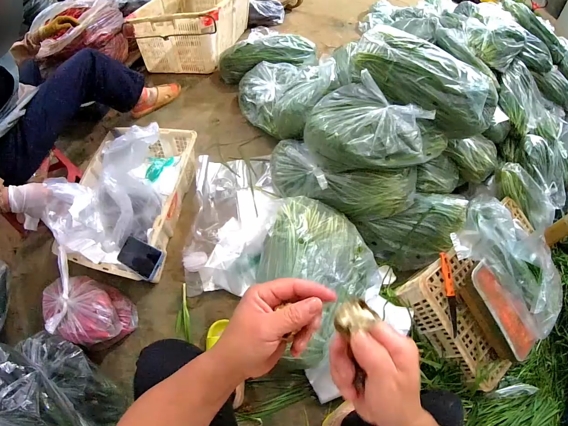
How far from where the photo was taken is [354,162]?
68.7 cm

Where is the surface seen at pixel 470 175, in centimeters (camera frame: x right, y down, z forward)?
(65.3, -14.4, 83.1)

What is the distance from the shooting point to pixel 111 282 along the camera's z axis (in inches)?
26.61

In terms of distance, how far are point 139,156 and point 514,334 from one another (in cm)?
103.8

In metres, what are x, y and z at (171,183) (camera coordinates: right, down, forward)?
(-0.304, -0.082, 0.717)

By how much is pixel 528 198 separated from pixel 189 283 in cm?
115.5

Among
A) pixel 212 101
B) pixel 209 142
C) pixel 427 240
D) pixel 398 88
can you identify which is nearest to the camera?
pixel 398 88

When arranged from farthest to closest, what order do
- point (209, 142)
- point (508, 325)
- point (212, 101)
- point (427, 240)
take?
point (212, 101) → point (209, 142) → point (427, 240) → point (508, 325)

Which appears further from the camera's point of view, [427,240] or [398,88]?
[427,240]

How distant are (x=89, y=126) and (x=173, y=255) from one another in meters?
0.776

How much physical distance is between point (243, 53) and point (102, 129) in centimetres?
69.4

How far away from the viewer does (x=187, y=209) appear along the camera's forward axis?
846 mm

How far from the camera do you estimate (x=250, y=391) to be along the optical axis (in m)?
0.597

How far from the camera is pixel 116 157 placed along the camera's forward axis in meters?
0.547

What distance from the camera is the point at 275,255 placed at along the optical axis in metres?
0.661

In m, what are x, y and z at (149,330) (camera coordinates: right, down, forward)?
(-0.373, 0.315, 0.660)

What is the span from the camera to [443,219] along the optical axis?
2.403ft

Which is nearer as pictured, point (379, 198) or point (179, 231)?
point (379, 198)

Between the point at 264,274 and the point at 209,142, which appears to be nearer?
the point at 264,274

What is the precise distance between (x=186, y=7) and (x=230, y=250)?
4.902 feet

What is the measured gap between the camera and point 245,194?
0.873 meters

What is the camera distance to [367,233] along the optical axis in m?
0.752

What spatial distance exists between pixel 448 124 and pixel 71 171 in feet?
4.145
